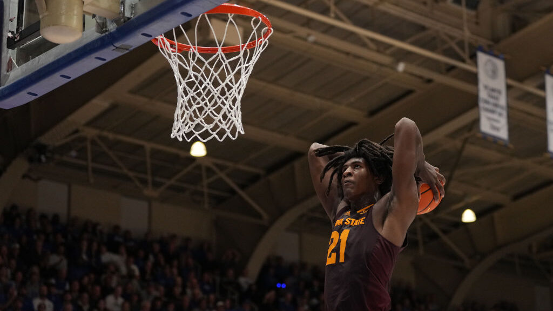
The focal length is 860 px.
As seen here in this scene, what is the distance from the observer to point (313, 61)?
1702 centimetres

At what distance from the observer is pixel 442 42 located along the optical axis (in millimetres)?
17531

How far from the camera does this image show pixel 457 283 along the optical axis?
2577 centimetres

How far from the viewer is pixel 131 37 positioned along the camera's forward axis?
532 centimetres

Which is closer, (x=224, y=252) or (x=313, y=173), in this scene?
(x=313, y=173)

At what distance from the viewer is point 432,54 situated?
1539 centimetres

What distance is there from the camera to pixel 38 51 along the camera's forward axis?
5969mm

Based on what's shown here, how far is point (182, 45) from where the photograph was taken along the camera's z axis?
764 cm

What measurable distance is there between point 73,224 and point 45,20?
12.9 metres

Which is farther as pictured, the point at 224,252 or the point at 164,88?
the point at 224,252

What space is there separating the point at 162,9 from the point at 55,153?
14804 millimetres

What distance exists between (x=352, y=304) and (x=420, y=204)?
78 cm

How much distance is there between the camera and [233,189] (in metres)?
22.1

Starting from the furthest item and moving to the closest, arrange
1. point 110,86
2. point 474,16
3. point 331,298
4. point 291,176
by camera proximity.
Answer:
point 291,176 → point 474,16 → point 110,86 → point 331,298

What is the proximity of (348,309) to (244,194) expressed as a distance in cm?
1649

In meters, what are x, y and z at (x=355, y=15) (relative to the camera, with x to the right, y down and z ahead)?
(1.50, -2.65, 16.23)

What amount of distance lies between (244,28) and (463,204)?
32.3 ft

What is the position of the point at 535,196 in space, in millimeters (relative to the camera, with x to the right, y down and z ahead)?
(6972, 1110, 23078)

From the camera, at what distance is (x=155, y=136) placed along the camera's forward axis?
63.2 ft

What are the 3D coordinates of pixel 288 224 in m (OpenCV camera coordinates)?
(0.28, 1.69, 20.92)

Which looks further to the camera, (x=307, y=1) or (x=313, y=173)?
(x=307, y=1)

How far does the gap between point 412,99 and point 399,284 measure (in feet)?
28.8

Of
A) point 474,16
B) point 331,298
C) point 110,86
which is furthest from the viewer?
point 474,16
